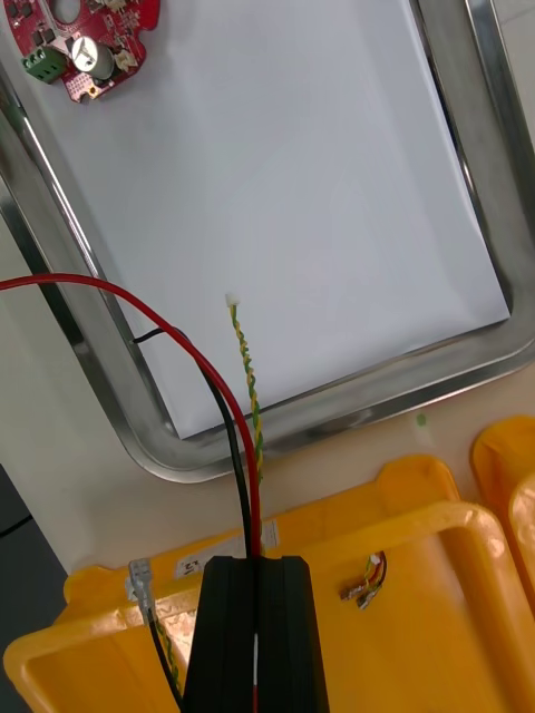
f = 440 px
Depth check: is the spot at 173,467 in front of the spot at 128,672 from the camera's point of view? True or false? True
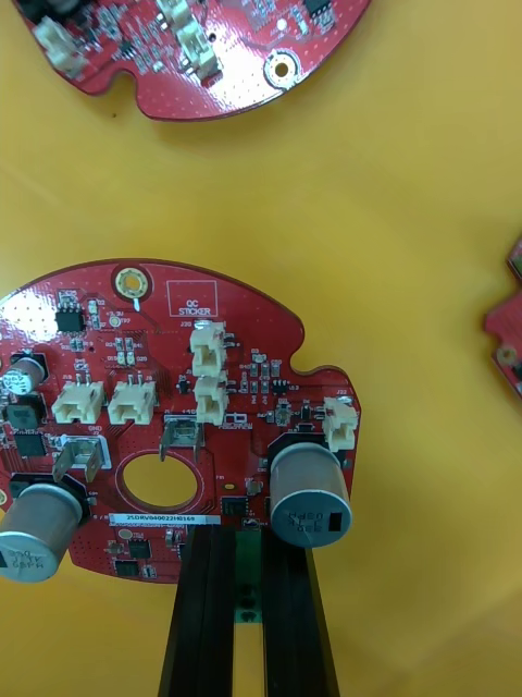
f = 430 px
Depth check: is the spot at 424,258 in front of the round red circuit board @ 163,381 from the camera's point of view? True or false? False
